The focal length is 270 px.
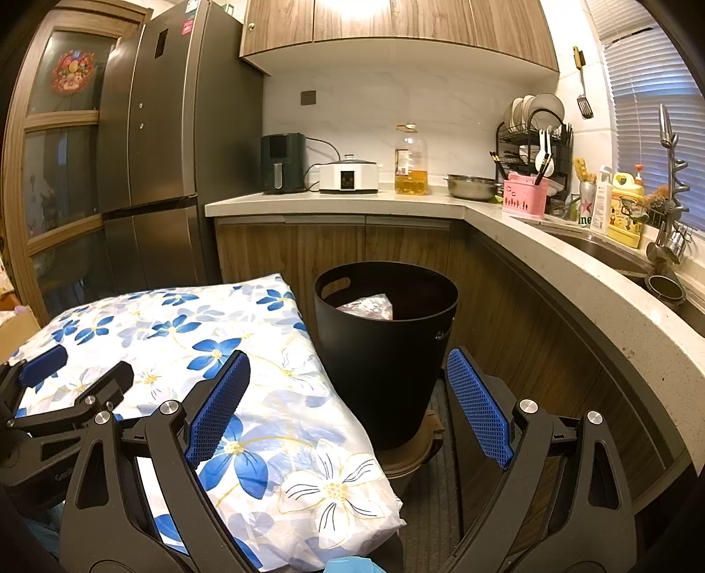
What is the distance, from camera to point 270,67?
3.520 feet

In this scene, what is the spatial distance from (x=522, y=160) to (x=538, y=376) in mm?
1027

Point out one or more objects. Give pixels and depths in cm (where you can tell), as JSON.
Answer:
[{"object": "crumpled pinkish plastic bag", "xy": [365, 306], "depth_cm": 36.3}, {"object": "black round trash bin", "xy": [386, 347], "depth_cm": 32.2}, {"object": "air fryer", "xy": [283, 164], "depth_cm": 115.4}, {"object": "kitchen counter", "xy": [507, 221]}]

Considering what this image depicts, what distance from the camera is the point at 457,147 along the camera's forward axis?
123.0 centimetres

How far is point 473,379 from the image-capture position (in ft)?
0.292

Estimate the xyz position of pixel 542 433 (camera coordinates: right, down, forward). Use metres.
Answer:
(0.059, 0.047, 0.055)

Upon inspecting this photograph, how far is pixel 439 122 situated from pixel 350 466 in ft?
4.910

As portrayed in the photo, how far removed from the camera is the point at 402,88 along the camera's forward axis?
3.777 feet

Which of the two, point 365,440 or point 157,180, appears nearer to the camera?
point 365,440

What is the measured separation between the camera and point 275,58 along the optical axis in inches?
37.88

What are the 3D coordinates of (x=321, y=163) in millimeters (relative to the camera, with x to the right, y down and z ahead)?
(-149, -634, 1353)

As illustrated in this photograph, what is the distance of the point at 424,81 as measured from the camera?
111.3 cm

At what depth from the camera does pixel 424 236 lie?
0.895 meters

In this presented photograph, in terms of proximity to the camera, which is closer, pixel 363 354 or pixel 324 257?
pixel 363 354

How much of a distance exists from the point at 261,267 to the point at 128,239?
0.700m

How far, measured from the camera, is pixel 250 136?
47.54 inches

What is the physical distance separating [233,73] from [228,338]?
1.233 meters

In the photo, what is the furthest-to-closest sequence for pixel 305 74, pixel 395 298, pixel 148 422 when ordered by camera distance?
1. pixel 305 74
2. pixel 395 298
3. pixel 148 422
